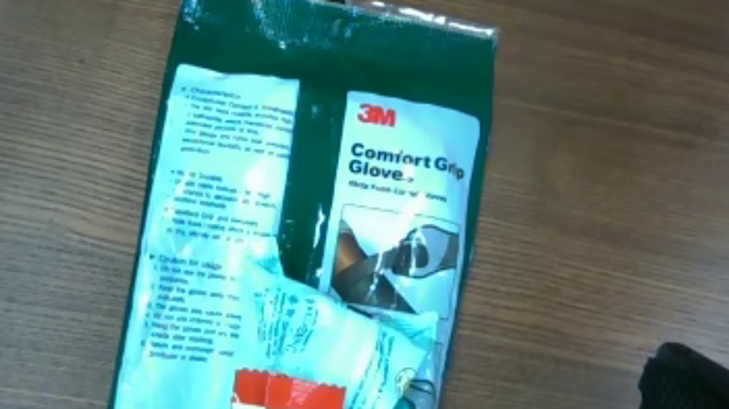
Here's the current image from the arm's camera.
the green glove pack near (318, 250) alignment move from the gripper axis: Right by 0.01 metres and down by 0.08 metres.
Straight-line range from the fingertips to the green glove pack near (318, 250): 0.17 metres.
